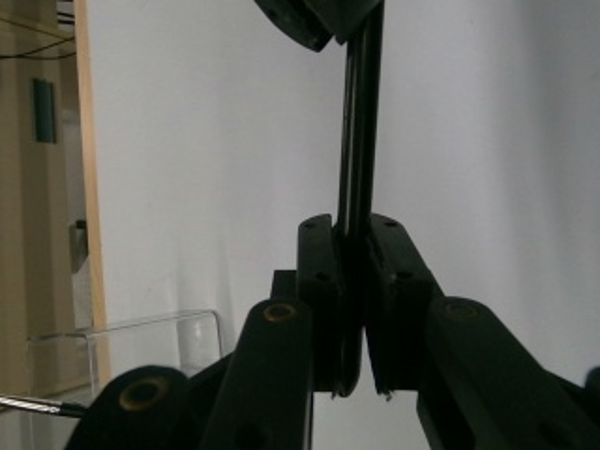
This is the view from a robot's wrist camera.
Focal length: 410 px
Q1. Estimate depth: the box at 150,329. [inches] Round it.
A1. 10 inches

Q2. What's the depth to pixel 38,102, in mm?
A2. 1329 millimetres

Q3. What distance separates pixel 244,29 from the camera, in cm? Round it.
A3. 26 centimetres

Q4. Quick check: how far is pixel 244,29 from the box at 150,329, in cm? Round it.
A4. 20 centimetres

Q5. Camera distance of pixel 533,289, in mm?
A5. 147 millimetres

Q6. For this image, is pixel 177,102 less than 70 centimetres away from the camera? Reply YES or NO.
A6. YES

